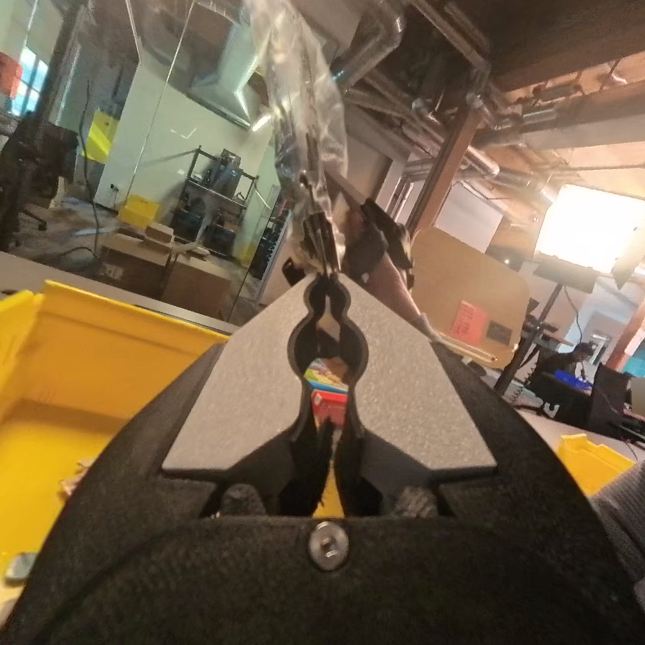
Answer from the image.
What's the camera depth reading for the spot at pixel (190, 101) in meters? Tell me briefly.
I'd say 4.82 m.
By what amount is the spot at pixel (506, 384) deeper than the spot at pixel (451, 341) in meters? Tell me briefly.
Depth difference is 0.51 m.
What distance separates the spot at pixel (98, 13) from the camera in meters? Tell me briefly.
Around 4.36 m.
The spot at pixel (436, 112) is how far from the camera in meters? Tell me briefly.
Somewhere near 3.44 m.
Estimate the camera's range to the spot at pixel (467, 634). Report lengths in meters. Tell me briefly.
The camera is 0.04 m from the spot at pixel (467, 634).
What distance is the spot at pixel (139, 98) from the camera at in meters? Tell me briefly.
Roughly 4.67 m from the viewpoint.
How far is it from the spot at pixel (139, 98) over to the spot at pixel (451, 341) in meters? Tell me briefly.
Around 5.73 m.
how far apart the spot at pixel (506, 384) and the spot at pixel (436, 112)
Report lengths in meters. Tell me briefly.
Around 3.30 m, point to point.
